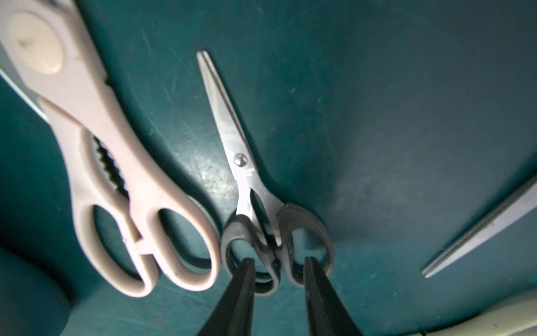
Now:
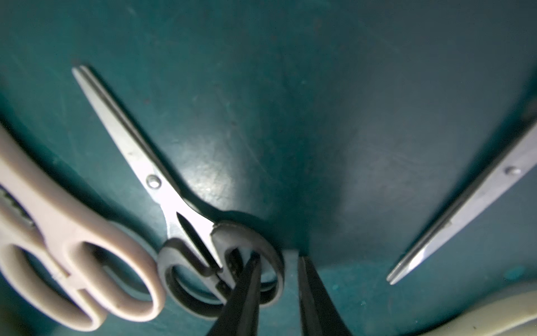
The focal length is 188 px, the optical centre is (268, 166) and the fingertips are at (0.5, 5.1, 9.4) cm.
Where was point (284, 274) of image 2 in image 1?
[332, 257]
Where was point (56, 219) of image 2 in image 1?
[147, 185]
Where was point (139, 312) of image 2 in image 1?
[193, 281]
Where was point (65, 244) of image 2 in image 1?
[148, 209]
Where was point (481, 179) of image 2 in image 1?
[526, 187]
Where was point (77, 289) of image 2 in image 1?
[141, 254]
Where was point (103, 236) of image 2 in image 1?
[183, 206]
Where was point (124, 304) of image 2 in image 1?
[181, 273]
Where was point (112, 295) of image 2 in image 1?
[173, 263]
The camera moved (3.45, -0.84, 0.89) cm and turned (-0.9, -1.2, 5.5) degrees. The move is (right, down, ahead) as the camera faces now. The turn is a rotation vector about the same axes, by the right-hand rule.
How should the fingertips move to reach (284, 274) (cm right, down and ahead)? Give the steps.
Match in image 1: (332, 257)
Lens distortion: small
With the camera's turn undone = (332, 257) rotated by (0.9, 1.2, -5.5) degrees = (344, 247)
Disparity in x = 344 - 284 = 60 px
Pixels from centre = 344 - 268 = 76 px
Depth = (focal length × move right - pixels from centre × move ahead) / disparity = (188 × 3.45 - 76 × 0.89) / 60 = (648.6 - 67.64) / 60 = 580.96 / 60 = 9.7 cm
Right of the camera ≈ 0.8 cm
Down from the camera ≈ 5.1 cm
From the fingertips = (right, down, depth) - fingertips = (0.8, 5.1, 9.7) - (0.5, 5.1, 9.4) = (0.3, 0.0, 0.3) cm
Between the fingers? yes
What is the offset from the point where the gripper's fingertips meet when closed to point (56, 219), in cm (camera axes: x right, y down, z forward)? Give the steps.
Match in image 1: (147, 185)
Lens distortion: small
With the camera's turn undone = (147, 185) rotated by (0.9, 1.2, -5.5) degrees = (155, 193)
Disparity in x = 155 - 56 = 99 px
Pixels from centre = 155 - 268 = -113 px
Depth = (focal length × move right - pixels from centre × move ahead) / disparity = (188 × 3.45 - (-113) × 0.89) / 99 = (648.6 - (-100.57)) / 99 = 749.17 / 99 = 7.6 cm
Right of the camera = (x - centre x) × depth / focal length = (56 - 268) × 7.6 / 188 = -8.6 cm
Down from the camera = (y - centre y) × depth / focal length = (219 - 166) × 7.6 / 188 = 2.1 cm
From the fingertips = (right, down, depth) - fingertips = (-8.6, 2.1, 7.6) - (0.5, 5.1, 9.4) = (-9.1, -3.0, -1.8) cm
Between the fingers? no
